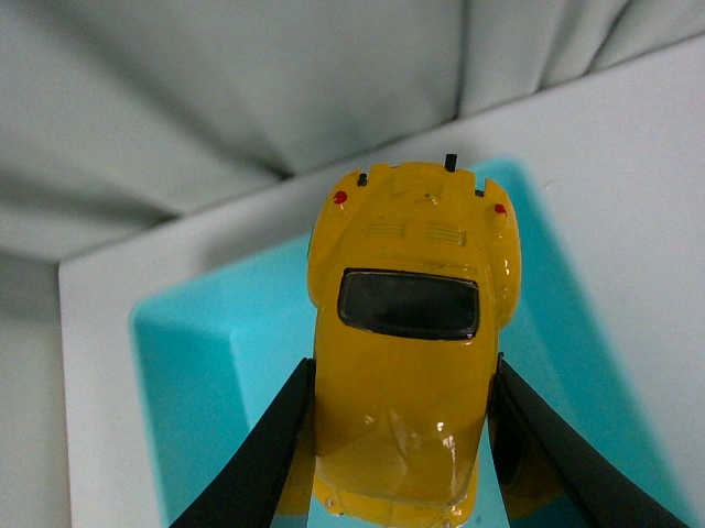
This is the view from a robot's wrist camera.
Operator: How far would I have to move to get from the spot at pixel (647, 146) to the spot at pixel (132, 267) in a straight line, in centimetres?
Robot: It comes to 43.2 centimetres.
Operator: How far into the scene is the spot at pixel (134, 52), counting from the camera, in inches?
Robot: Looks like 8.0 inches.
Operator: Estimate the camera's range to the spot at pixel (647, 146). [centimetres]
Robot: I'd say 32.4 centimetres.
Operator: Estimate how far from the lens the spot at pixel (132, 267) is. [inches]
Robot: Somewhere near 15.5 inches.
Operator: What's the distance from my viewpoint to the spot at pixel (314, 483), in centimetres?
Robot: About 9.5 centimetres.
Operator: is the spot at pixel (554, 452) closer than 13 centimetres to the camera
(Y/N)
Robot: Y
